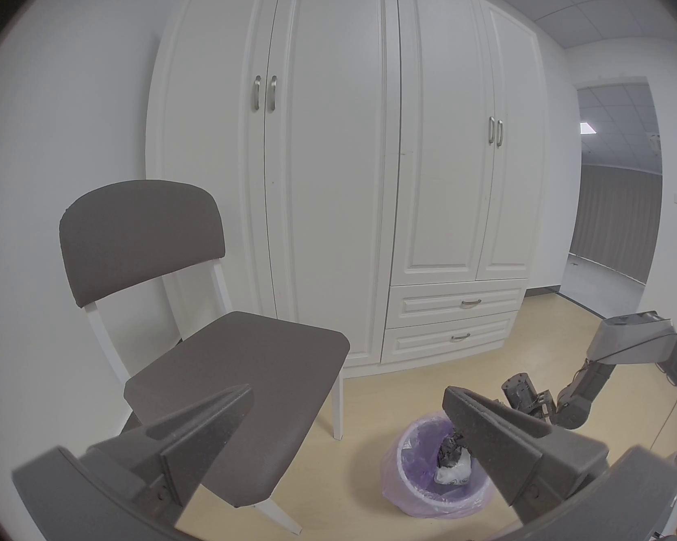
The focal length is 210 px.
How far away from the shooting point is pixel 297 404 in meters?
0.285

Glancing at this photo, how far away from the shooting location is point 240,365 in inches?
14.13

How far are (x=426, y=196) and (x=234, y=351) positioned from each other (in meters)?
0.705

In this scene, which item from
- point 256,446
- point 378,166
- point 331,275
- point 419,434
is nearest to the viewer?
point 256,446

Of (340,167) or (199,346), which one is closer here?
(199,346)

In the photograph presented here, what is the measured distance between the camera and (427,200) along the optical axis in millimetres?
654

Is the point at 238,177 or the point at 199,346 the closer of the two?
the point at 199,346

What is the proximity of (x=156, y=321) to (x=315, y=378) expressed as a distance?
87.4 cm

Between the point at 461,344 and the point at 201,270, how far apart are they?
45.14 inches

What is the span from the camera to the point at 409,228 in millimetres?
677

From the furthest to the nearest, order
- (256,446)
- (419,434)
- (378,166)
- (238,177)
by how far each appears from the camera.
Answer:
(378,166)
(238,177)
(419,434)
(256,446)

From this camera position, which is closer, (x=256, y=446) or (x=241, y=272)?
(x=256, y=446)

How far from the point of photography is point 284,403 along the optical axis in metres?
0.284

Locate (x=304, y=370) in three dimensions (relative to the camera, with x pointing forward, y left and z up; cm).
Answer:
(36.0, 6.4, -18.2)

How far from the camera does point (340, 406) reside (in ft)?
1.721

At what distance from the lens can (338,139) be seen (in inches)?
22.08

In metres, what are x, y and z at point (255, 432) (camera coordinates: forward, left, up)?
(0.232, 0.119, -0.223)

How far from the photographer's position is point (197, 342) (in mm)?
419

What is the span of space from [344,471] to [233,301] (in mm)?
660

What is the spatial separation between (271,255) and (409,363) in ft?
2.485

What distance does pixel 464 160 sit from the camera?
0.622 m

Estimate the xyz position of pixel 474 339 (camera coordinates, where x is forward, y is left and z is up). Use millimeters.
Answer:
(899, -684, -338)

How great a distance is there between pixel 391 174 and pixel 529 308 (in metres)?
1.821
